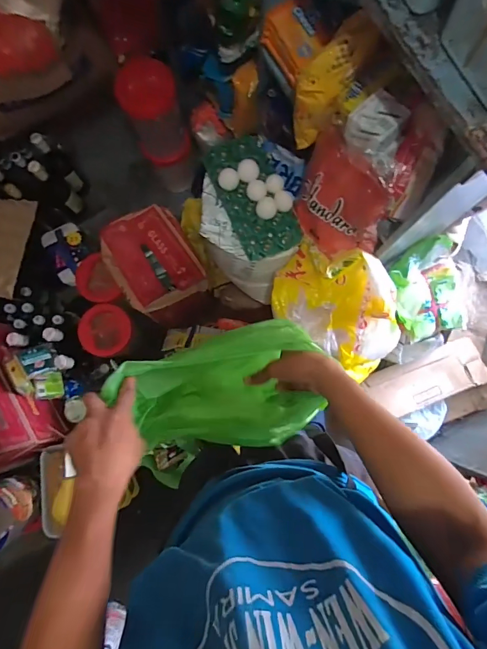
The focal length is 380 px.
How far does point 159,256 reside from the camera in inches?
43.02

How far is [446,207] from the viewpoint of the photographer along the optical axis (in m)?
1.025

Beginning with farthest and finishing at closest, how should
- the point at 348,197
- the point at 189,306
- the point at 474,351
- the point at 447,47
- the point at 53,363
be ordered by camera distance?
1. the point at 474,351
2. the point at 189,306
3. the point at 53,363
4. the point at 348,197
5. the point at 447,47

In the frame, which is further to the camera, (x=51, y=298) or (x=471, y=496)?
(x=51, y=298)

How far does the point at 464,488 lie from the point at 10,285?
3.760 ft

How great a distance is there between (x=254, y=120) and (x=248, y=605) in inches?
45.18

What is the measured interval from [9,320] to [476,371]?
1614 mm

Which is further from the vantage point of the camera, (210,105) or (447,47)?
(210,105)

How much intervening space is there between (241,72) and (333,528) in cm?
103.2

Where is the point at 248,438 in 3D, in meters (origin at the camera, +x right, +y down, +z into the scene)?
(0.008, 0.165, 0.543)

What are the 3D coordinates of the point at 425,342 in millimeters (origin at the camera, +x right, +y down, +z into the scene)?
(570, 56, 1178)

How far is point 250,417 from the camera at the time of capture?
55.0 cm

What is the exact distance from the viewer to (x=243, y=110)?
3.496ft

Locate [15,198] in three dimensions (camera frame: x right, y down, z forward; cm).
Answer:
(-70.8, -39.1, 116.5)

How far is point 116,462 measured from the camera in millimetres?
413

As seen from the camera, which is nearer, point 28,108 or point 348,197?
point 348,197

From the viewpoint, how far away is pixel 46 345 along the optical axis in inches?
41.61

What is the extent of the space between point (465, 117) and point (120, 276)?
867mm

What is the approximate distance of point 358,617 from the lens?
0.771 feet

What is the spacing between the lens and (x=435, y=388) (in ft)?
4.273

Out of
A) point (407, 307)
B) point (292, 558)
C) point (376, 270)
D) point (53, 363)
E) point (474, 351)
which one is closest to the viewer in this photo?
point (292, 558)

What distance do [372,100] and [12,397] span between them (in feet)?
3.611

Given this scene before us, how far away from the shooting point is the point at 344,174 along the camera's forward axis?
74.5 cm
